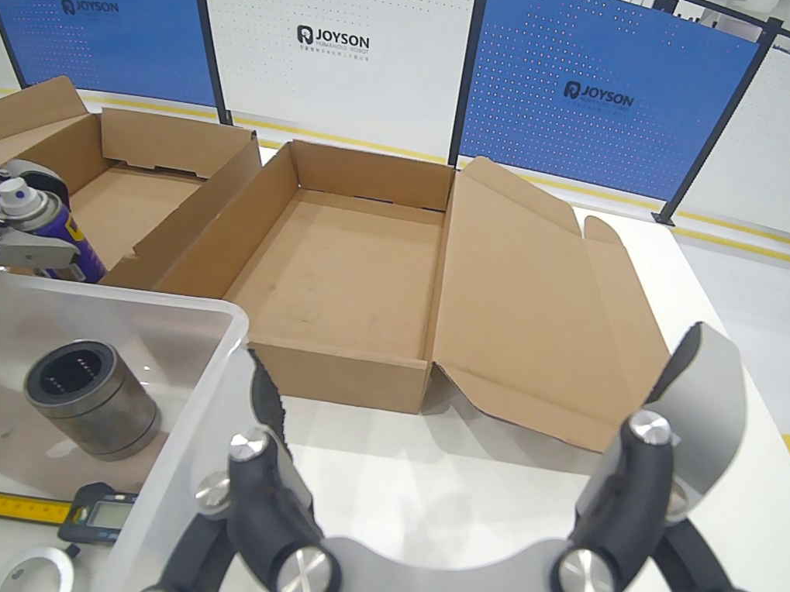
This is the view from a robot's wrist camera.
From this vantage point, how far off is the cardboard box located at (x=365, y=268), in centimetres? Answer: about 42 cm
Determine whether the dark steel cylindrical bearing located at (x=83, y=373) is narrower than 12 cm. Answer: yes
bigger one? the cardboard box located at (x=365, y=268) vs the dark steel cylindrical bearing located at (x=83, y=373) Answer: the cardboard box
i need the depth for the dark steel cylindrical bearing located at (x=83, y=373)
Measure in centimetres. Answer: about 22 cm
